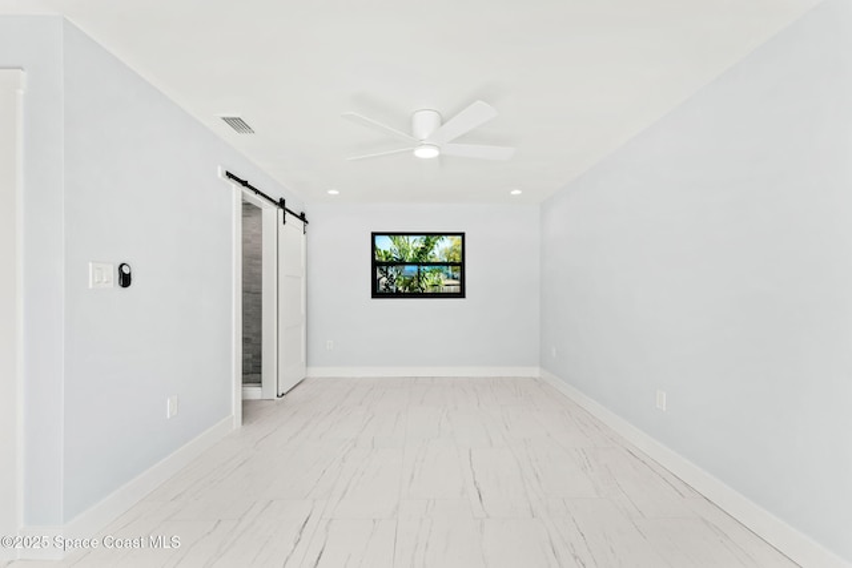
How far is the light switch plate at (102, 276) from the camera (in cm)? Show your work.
Edges: (88, 275), (116, 275)
Actual size ≈ 12.7 cm
Apparent size = 116 - 88 = 28 px
Focal length ≈ 450 px
Depth = focal length · actual size / apparent size = 450 · 12.7 / 28 = 204.1 cm
